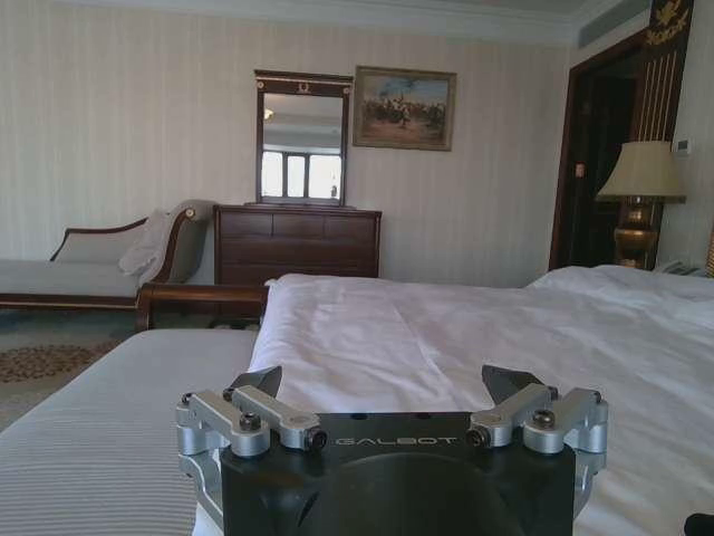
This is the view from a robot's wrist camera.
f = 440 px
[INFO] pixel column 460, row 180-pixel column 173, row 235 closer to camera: Pixel column 173, row 235.
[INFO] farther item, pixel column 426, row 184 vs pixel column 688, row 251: Pixel column 426, row 184.
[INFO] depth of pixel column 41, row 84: 3.2 metres.
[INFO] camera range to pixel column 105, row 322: 3.1 metres.
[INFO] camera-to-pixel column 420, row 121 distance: 3.5 metres.
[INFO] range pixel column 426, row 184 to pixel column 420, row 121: 0.5 metres.
